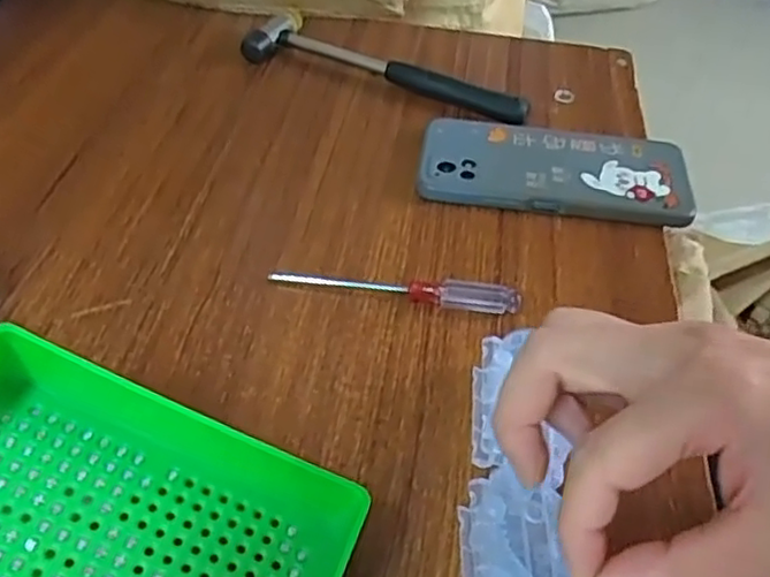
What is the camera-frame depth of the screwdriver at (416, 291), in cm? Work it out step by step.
Edges: (275, 272), (521, 303)
Physical span across the view ≈ 12.8 cm
Span in the image = √((521 - 275)² + (303 - 272)²) = 248 px
Focal length ≈ 730 px
Distance from the camera = focal length × physical span / span in the image = 730 × 12.8 / 248 = 37.7 cm
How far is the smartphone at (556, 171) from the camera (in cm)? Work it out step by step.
Edges: (419, 159), (692, 189)
Physical span across the view ≈ 17.2 cm
Span in the image = √((692 - 419)² + (189 - 159)²) = 275 px
Distance from the camera = focal length × physical span / span in the image = 730 × 17.2 / 275 = 45.7 cm
